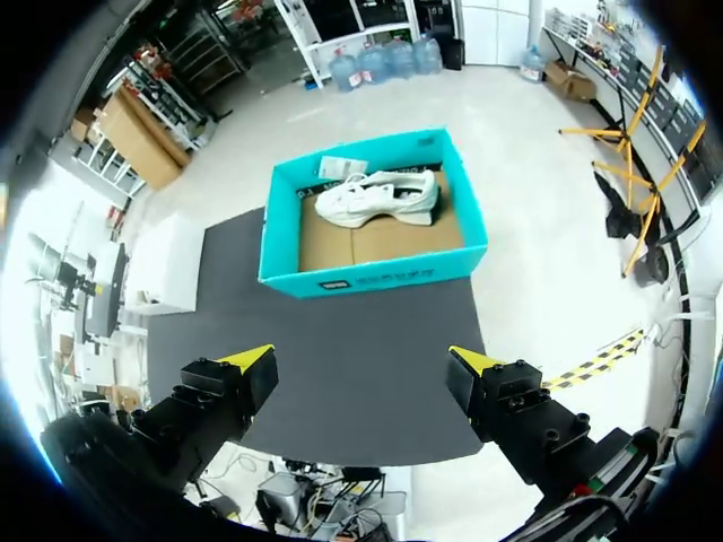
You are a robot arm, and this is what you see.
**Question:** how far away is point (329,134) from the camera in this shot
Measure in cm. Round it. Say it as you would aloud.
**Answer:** one hundred eighty-four centimetres

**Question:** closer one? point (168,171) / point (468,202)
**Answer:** point (468,202)

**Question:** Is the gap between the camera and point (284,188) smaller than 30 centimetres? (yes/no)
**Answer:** no

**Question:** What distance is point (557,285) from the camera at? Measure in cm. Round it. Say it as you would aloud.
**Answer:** one hundred seven centimetres

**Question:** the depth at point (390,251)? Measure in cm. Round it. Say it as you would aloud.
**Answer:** fifty-three centimetres

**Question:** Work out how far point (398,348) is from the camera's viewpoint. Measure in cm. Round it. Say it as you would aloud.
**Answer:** forty-seven centimetres

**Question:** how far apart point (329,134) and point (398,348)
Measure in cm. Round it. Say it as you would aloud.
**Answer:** one hundred ninety-four centimetres

